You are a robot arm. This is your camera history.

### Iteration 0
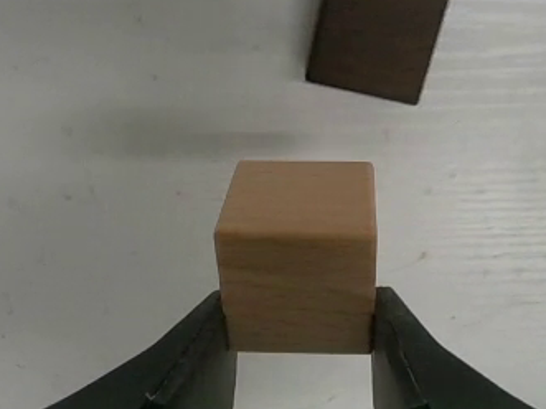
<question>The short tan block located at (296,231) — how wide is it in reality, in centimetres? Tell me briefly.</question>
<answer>Just about 3.1 cm.</answer>

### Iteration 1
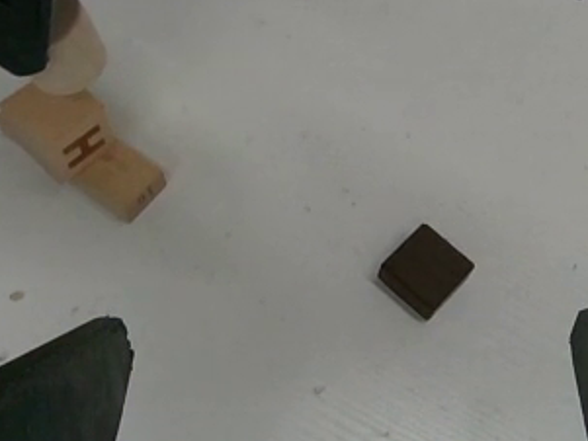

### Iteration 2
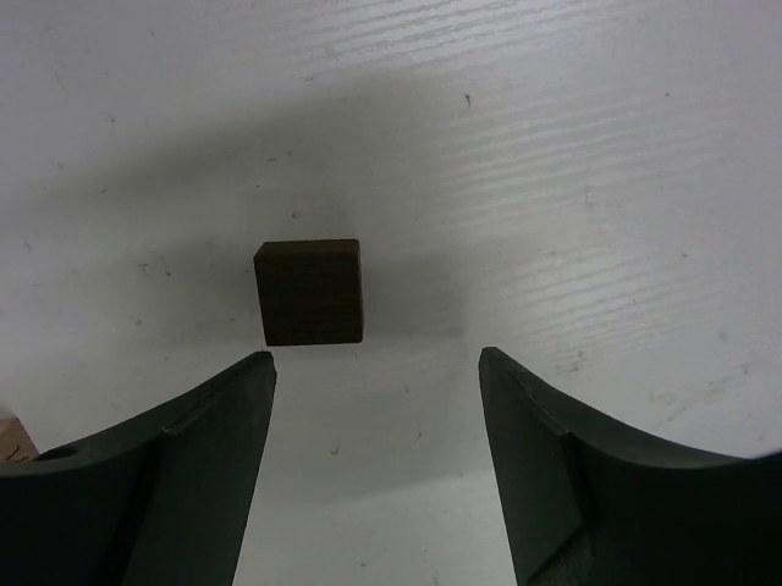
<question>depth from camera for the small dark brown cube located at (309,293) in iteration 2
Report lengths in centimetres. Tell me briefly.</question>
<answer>14.1 cm, roughly.</answer>
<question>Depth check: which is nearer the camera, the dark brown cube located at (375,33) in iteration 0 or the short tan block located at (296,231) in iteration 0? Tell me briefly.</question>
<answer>Pretty sure it's the short tan block.</answer>
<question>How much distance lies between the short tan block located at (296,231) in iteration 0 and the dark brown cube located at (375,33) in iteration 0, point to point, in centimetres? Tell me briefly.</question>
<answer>Approximately 6.0 cm.</answer>
